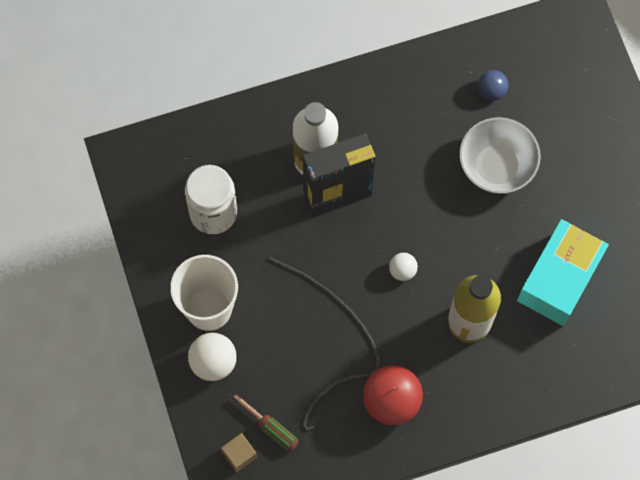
Q1. Which one is more distant from the lens: the surface at <73, 204> or the screwdriver located at <271, 427>?
A1. The surface at <73, 204>, I'd say.

Q2. Tell me the distance between the camera and the bottle located at <473, 308>.
A2. I'd say 2.29 m.

Q3. depth of the box located at <562, 272>
A3. Looks like 2.39 m.

Q4. What depth does the camera see the surface at <577, 363> at?
A4. The surface at <577, 363> sits about 2.41 m away.

Q5. What's the distance to the bowl located at <500, 155> from the camera position?
A5. Somewhere near 2.51 m.

Q6. Distance of the surface at <409, 383> from the lens?
A6. It's 2.33 m away.

Q7. Depth reading at the surface at <270, 67>?
A7. 3.26 m.

Q8. How far is the surface at <525, 167> from where the picture was taken?
A8. I'd estimate 2.49 m.

